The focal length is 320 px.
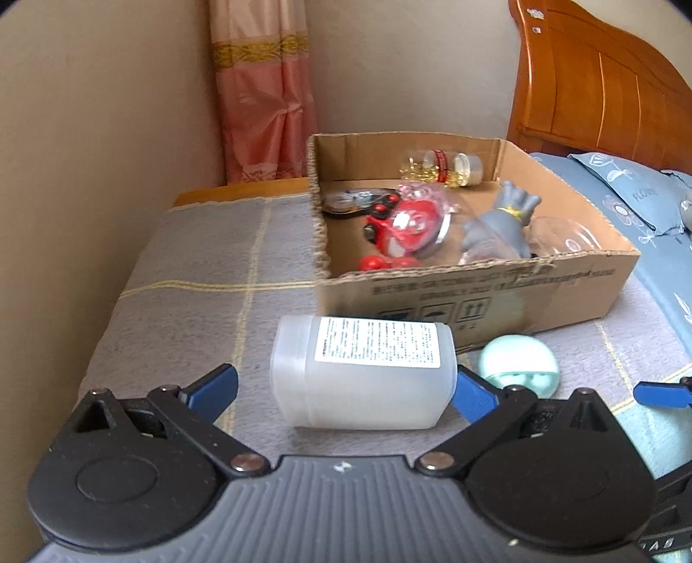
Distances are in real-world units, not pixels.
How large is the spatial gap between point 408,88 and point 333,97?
250mm

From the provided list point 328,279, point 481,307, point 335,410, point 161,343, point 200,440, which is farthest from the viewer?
point 161,343

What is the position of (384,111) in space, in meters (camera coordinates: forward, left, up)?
(0.956, -0.141, 0.601)

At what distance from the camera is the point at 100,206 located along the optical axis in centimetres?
29.0

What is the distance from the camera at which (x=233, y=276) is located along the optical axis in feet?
0.87

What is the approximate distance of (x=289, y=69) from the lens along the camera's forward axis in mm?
592

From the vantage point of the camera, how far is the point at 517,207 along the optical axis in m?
0.23

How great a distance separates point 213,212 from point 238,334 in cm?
18.4

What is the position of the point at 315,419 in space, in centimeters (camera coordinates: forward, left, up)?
(13.2, 1.2, -5.5)

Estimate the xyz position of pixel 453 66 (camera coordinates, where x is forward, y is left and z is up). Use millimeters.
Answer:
(840, -369, 754)

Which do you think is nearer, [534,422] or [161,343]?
[534,422]

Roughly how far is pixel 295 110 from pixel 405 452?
73.8cm

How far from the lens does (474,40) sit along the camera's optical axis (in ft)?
2.51

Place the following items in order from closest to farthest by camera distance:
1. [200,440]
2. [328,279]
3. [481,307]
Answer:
1. [200,440]
2. [328,279]
3. [481,307]

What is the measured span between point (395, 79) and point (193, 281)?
0.97 meters

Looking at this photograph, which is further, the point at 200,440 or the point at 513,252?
the point at 513,252

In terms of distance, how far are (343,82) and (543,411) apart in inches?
41.97

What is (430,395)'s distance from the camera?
0.12 metres

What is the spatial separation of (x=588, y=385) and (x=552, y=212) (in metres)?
0.19

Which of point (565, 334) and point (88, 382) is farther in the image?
point (565, 334)

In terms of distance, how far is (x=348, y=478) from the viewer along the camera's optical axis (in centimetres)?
5.5

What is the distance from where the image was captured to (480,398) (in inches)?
4.04

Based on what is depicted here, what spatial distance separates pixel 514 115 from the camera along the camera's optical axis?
0.85 metres
